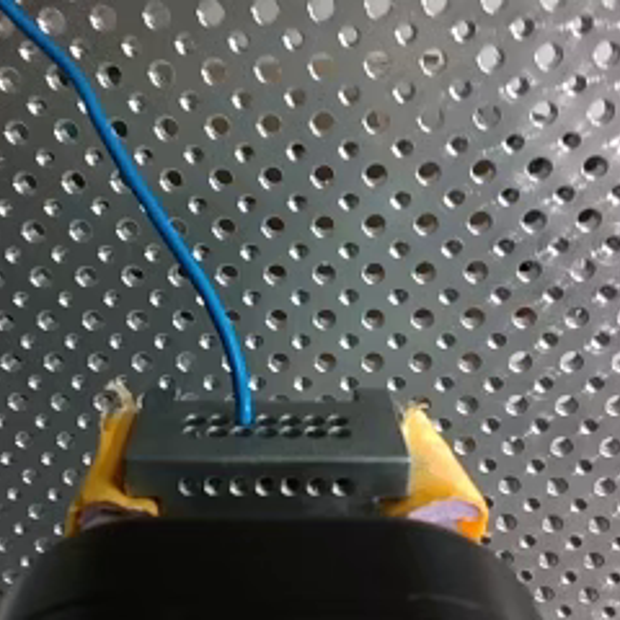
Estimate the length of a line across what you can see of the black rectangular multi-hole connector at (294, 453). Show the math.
True span ≈ 4.0 cm
Opposite edges: (127, 453), (406, 453)
Span in pixels = 406 − 127 = 279 px
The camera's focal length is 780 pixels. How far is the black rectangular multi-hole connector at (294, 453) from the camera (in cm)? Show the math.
Distance = focal length × true span ÷ span in pixels = 780 × 4.0 ÷ 279 = 11.2 cm
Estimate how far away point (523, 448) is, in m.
0.34
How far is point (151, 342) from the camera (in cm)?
33.7
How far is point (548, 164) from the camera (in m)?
0.29
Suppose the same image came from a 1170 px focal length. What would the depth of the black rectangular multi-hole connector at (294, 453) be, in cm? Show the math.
Distance = focal length × true span ÷ span in pixels = 1170 × 4.0 ÷ 279 = 16.8 cm
